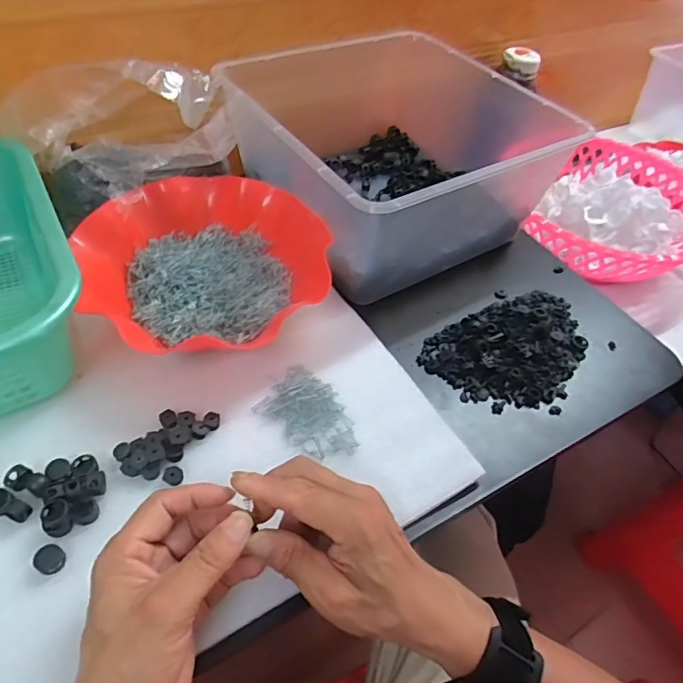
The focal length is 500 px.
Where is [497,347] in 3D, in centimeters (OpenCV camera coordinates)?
(14.7, 0.5, 47.3)

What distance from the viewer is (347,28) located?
0.612 metres

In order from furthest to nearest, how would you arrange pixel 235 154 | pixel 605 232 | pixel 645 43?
pixel 645 43 > pixel 605 232 > pixel 235 154

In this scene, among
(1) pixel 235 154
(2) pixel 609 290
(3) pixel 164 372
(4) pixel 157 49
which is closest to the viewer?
(3) pixel 164 372

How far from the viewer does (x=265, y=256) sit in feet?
1.675

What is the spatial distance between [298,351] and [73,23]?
38.3cm

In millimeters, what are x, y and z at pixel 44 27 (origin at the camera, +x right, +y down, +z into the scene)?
(-279, -295, 472)

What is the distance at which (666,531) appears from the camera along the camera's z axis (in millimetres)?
1251

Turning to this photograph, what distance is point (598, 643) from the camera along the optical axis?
1.121 m

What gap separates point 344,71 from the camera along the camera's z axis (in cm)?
63.8

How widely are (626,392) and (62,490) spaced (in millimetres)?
471

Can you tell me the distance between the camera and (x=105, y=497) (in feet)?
1.188

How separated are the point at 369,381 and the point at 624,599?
0.972 metres

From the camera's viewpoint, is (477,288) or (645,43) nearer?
(477,288)

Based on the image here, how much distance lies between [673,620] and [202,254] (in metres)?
1.100

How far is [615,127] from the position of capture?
103.2cm

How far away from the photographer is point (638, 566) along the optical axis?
3.289 ft

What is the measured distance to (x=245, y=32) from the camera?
1.824 ft

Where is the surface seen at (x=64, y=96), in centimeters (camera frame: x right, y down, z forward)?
(-26.0, -23.1, 47.1)

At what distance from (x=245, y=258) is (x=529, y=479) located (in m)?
0.632

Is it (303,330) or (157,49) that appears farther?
(157,49)

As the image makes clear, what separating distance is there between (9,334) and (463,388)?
0.356 meters

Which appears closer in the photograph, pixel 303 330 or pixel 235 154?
pixel 303 330
